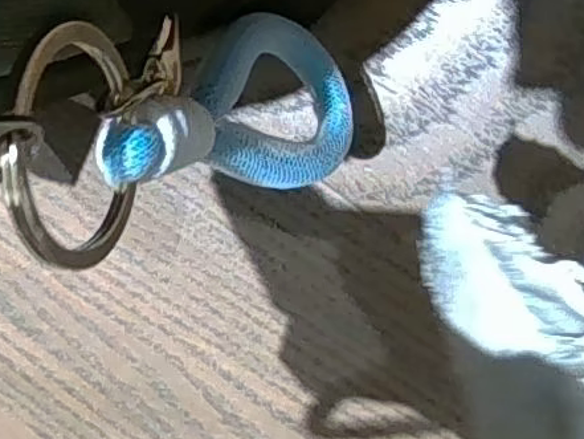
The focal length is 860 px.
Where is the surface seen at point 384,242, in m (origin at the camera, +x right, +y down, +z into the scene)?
(0.023, 0.006, 0.239)

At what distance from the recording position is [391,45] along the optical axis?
22.5 centimetres

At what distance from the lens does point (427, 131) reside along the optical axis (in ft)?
0.75

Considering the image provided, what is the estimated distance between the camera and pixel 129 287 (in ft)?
0.86

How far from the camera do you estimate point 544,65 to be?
0.718 ft

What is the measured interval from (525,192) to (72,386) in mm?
151

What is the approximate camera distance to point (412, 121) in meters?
0.23

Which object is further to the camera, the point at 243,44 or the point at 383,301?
the point at 383,301

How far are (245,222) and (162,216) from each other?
2.6 centimetres

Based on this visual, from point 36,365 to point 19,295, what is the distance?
0.03 metres

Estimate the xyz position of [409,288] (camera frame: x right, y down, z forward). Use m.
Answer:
(0.030, 0.019, 0.241)

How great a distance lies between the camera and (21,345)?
277mm

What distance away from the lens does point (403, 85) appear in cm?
22.7

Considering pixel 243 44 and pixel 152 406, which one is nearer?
pixel 243 44

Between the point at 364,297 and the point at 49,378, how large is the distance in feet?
0.36

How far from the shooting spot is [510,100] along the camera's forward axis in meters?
0.22

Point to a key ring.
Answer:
(65, 142)
